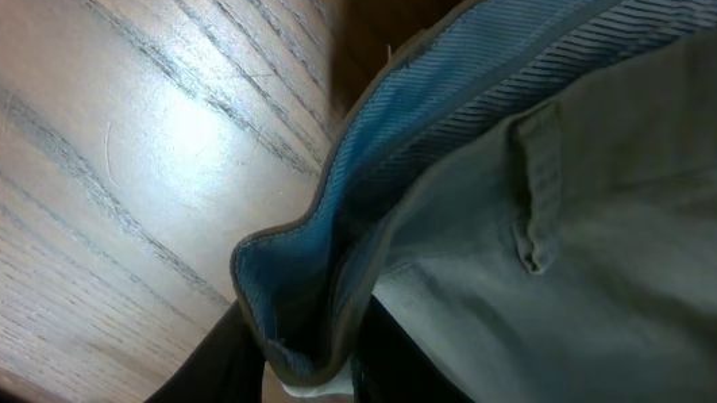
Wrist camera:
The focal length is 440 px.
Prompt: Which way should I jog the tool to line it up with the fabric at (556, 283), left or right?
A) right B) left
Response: A

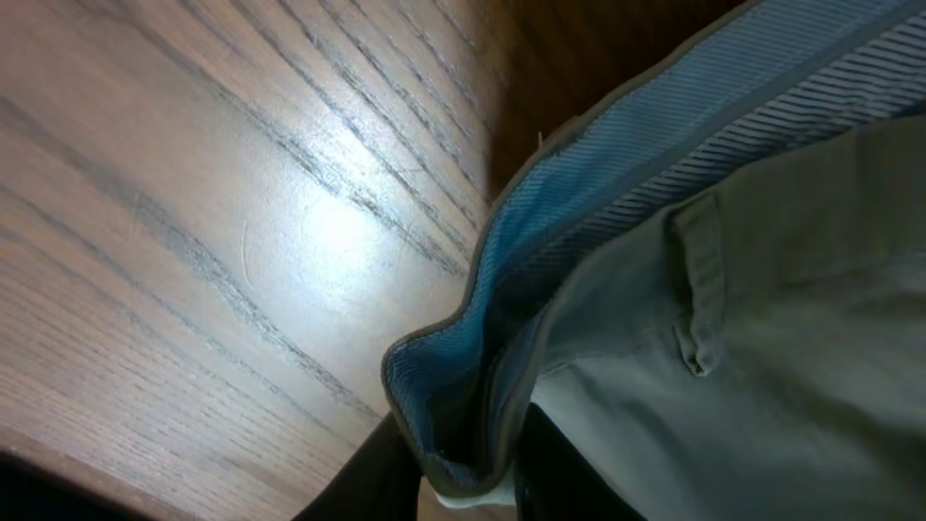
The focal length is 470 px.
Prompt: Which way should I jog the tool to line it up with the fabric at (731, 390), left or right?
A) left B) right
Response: B

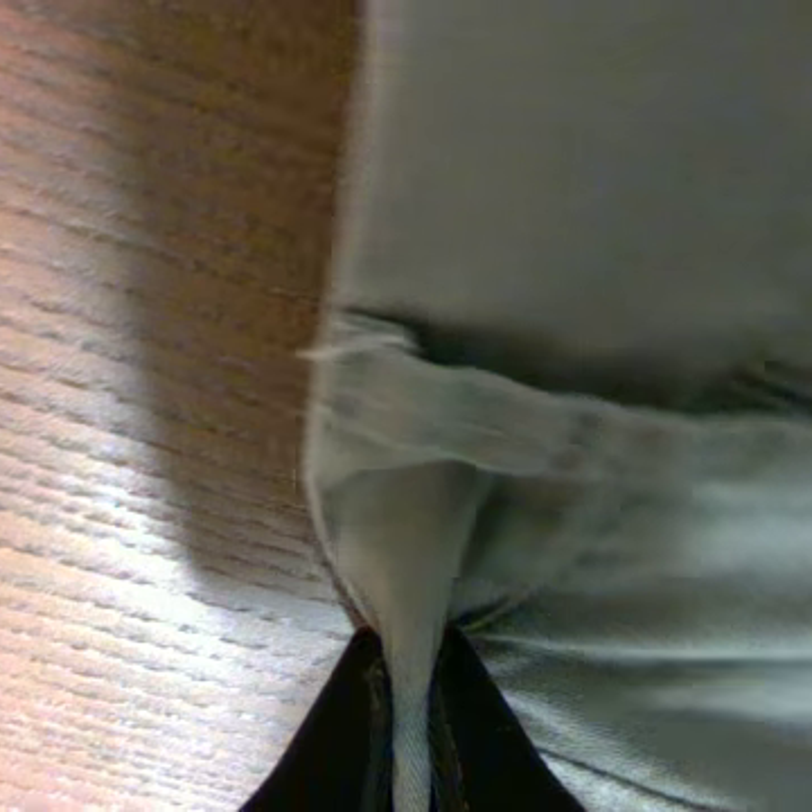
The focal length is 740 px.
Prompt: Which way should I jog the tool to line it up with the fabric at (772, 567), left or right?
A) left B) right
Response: B

